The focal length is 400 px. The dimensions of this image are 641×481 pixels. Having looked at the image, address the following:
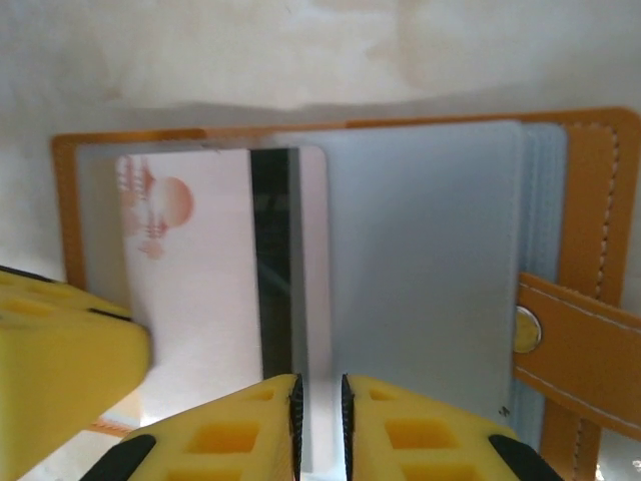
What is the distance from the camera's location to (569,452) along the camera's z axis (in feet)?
0.289

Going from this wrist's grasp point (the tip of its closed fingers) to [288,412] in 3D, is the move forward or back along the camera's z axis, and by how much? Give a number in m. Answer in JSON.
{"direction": "back", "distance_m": 0.018}

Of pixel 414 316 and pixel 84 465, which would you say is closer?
pixel 414 316

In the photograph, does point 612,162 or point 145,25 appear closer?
point 612,162

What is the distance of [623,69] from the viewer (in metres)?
0.076

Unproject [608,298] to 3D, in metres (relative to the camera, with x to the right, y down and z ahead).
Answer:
(0.060, 0.011, 0.081)

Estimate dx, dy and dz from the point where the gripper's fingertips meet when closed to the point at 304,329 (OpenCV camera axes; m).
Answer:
(-0.004, -0.015, 0.002)

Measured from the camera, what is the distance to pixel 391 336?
90mm

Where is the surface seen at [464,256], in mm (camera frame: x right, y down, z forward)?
(30, 2, 83)

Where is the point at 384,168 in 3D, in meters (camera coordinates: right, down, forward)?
(0.014, -0.017, 0.087)

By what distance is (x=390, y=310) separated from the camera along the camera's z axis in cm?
8.9

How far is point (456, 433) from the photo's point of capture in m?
0.064

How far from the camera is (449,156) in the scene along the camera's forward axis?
0.082 metres

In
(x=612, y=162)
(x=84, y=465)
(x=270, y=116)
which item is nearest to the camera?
(x=612, y=162)

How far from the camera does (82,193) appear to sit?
0.126 m

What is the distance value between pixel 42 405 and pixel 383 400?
0.233ft

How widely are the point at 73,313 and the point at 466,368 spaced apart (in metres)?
0.095

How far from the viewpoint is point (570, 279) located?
3.22 inches

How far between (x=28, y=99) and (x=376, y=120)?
0.145 m

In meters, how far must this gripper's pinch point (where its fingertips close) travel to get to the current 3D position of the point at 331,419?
0.009

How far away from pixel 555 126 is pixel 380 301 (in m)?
0.052

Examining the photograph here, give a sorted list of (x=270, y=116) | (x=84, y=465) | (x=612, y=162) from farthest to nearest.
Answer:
1. (x=84, y=465)
2. (x=270, y=116)
3. (x=612, y=162)

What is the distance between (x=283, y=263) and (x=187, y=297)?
28 millimetres

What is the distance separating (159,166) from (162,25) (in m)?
0.055

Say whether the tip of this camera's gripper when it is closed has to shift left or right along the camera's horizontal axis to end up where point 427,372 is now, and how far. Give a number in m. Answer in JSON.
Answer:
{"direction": "right", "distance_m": 0.023}

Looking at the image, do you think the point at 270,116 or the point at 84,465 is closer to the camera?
the point at 270,116

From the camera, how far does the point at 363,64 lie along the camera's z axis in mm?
97
